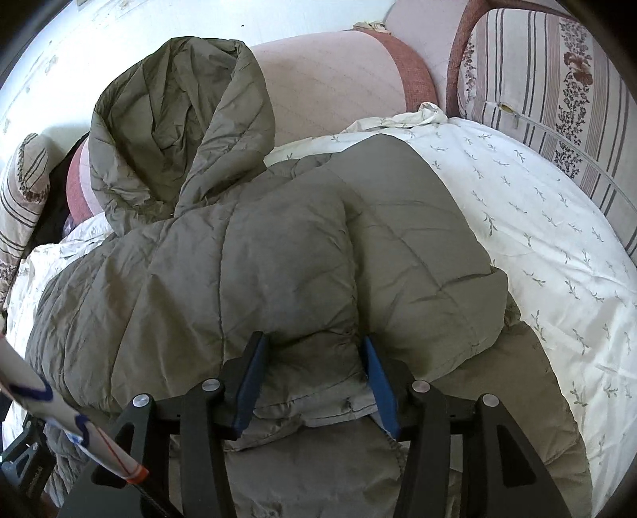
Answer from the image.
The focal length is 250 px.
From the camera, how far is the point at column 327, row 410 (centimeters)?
Close to 10.5 centimeters.
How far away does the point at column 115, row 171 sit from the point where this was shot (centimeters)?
Maybe 21.0 centimeters.
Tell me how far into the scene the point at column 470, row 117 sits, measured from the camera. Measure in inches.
It's about 13.0 inches away.
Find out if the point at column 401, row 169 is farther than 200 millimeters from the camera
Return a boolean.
false
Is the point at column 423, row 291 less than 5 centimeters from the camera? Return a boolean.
false
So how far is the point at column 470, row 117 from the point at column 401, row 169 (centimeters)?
About 37.3 centimeters, straight-line.
